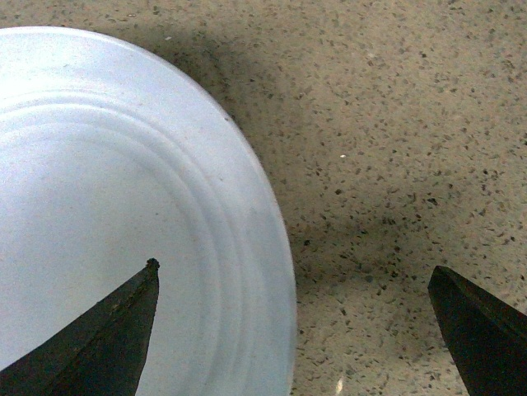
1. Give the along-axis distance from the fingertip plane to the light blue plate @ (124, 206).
4.0 cm
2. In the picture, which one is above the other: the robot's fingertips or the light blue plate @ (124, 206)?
the light blue plate @ (124, 206)
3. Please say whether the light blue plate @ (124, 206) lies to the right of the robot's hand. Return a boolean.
false
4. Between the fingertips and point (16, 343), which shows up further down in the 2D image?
point (16, 343)
